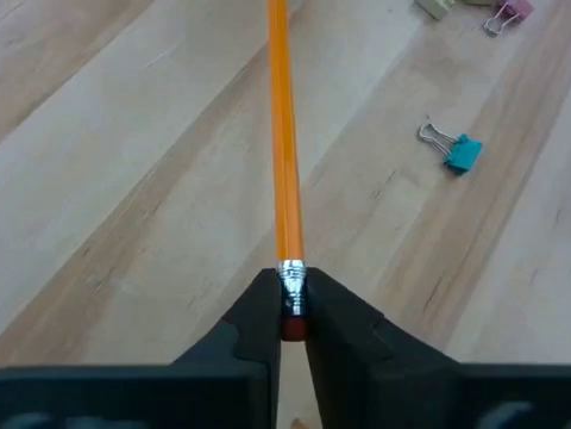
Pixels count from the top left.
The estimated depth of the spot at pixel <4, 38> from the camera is 0.129 m.
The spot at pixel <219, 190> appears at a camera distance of 0.137 m.
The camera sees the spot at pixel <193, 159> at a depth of 0.137 m.
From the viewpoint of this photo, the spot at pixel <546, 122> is 0.184 m away.
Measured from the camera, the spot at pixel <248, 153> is 0.143 m away.
